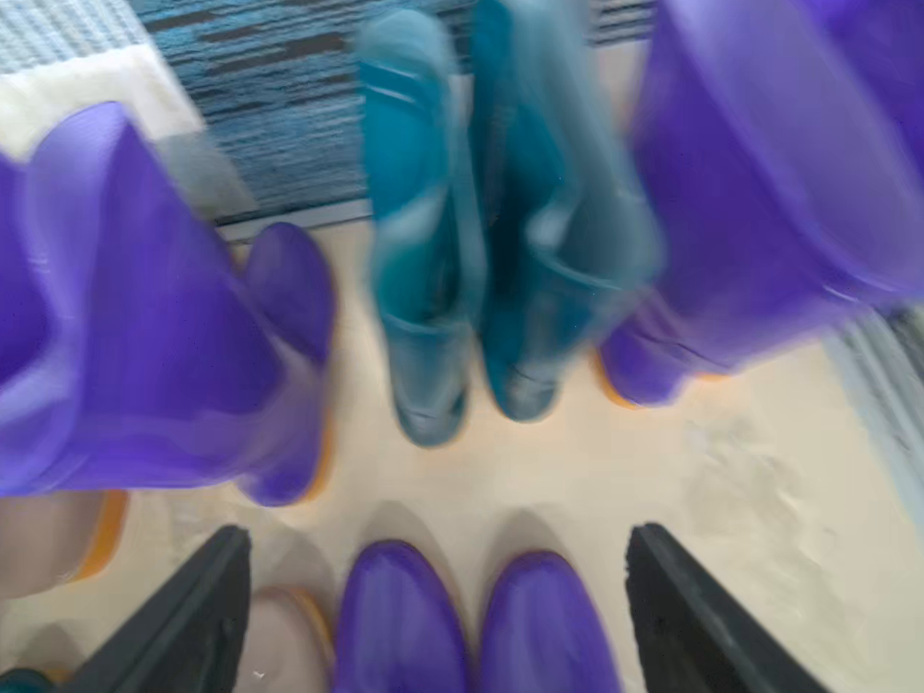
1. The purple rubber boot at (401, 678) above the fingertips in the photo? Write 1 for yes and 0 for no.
0.
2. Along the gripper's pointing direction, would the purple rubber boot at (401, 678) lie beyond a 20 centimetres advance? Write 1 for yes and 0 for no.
0
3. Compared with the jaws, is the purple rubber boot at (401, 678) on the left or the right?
Left, as far as I can tell.
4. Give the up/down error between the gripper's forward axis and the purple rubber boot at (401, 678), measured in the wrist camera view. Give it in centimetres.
25.5 centimetres down relative to the gripper axis.
